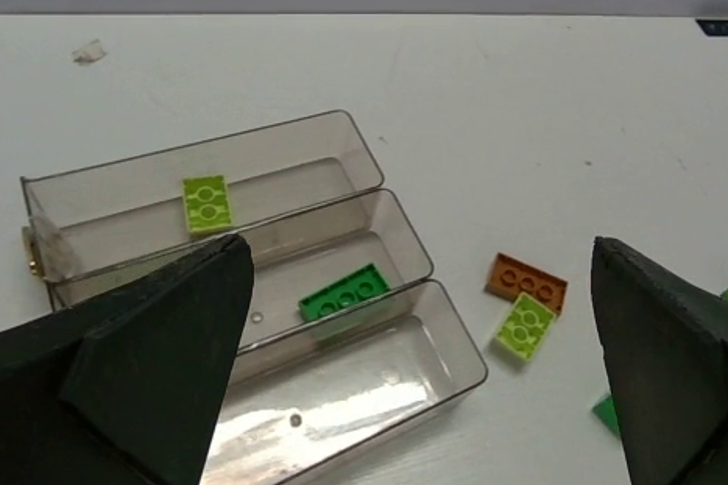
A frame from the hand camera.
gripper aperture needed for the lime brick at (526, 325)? 3.2 cm
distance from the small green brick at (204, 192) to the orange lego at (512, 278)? 24.9 cm
